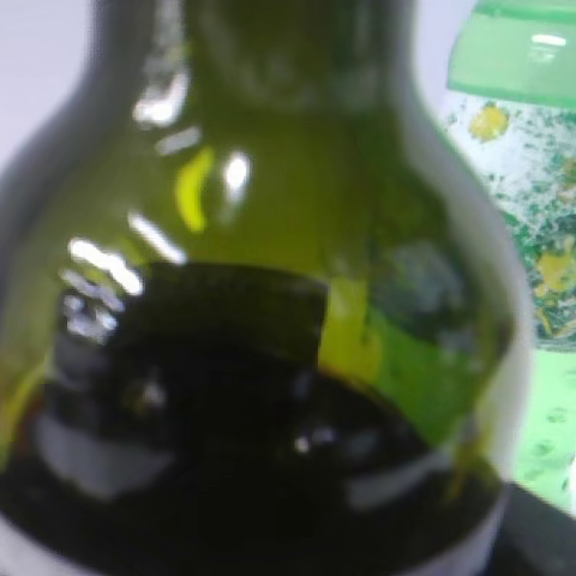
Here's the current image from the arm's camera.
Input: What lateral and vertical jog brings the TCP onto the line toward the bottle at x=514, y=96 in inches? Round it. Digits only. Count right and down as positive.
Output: (3, -2)
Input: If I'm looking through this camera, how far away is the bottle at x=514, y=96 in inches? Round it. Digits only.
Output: 5
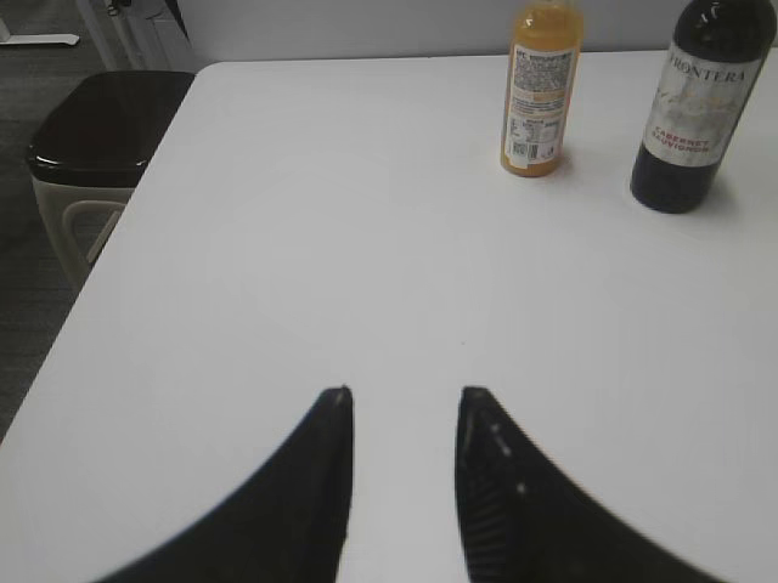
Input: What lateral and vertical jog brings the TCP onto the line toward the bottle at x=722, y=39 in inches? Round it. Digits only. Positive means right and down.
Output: (7, -3)
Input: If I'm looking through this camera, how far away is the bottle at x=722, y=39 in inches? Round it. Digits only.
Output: 14
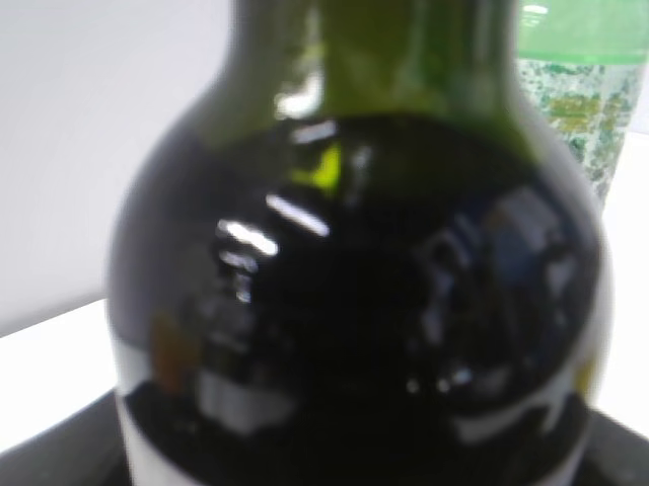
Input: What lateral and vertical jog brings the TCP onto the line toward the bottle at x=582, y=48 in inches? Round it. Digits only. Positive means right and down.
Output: (3, -3)
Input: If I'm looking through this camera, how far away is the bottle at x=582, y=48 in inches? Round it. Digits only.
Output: 6
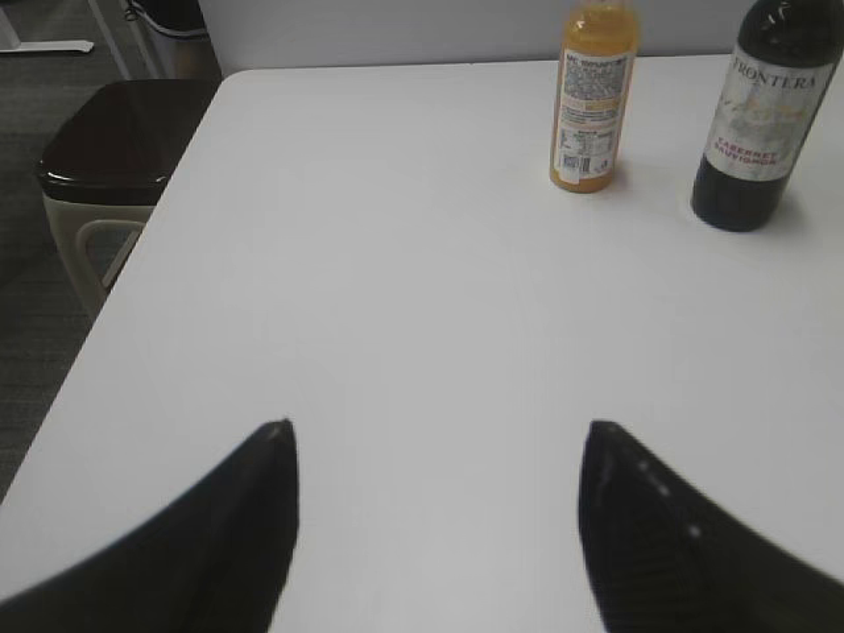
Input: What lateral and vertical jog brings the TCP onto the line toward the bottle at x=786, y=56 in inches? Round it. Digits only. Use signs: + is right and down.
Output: (7, -3)
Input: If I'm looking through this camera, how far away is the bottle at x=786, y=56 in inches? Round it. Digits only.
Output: 14
